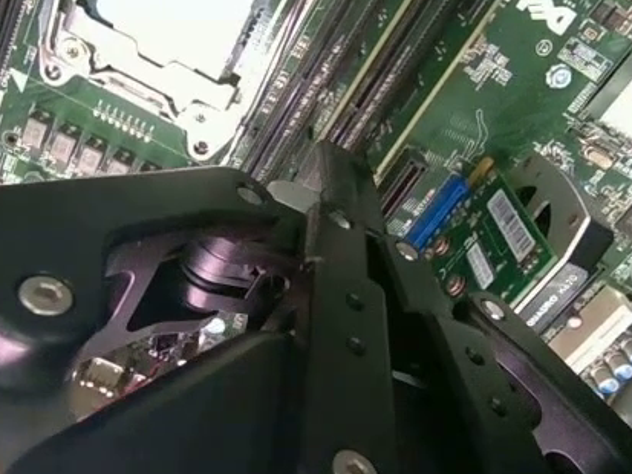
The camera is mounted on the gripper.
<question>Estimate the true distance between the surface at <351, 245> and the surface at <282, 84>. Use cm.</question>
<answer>I'd say 9.9 centimeters.</answer>
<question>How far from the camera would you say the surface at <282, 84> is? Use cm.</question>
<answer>Its depth is about 20.3 centimeters.</answer>
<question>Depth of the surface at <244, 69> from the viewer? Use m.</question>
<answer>0.197 meters or so.</answer>
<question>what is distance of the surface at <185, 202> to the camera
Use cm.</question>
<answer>Around 10.3 centimeters.</answer>
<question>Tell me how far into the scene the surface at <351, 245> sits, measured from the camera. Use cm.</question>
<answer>It's about 12.1 centimeters away.</answer>
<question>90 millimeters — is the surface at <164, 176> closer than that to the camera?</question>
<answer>nope</answer>
